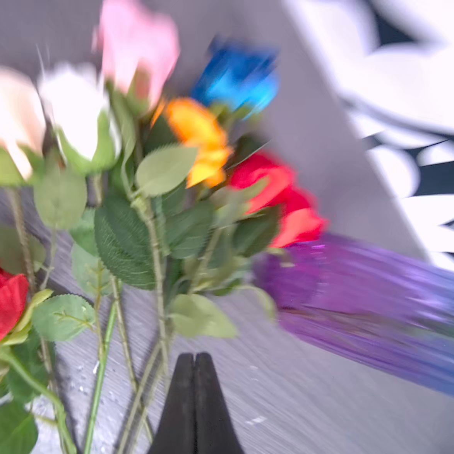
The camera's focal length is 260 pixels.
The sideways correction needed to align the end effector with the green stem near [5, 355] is 11.6 centimetres to the left.
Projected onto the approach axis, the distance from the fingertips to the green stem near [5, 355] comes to 4.8 centimetres.
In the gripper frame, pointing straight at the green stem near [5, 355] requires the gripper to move down.
